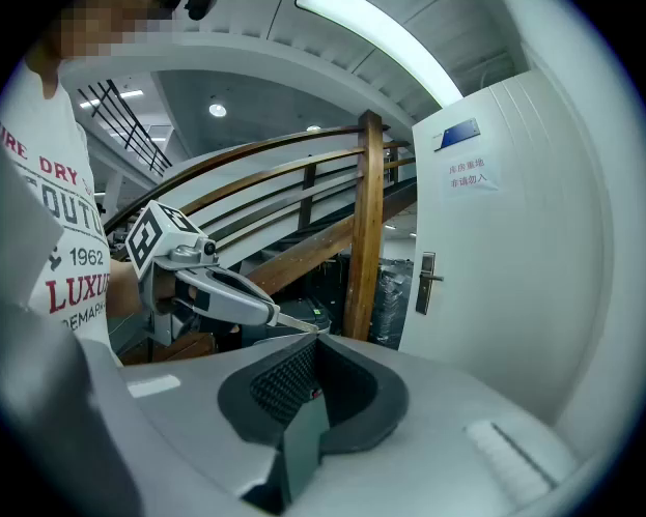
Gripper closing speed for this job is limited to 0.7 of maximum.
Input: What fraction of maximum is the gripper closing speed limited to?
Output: 0.7 of maximum
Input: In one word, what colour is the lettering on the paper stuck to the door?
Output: Red
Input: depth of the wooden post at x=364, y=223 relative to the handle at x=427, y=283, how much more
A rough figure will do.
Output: 14 inches, approximately.
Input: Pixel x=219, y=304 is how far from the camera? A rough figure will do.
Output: 5 inches from the camera.
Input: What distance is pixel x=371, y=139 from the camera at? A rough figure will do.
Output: It's roughly 42 inches from the lens.
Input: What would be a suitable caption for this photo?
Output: A person holds a gripper device with a patterned marker near a staircase and a closed door.
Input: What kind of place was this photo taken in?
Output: It was taken indoors, beside a staircase with wooden railings.
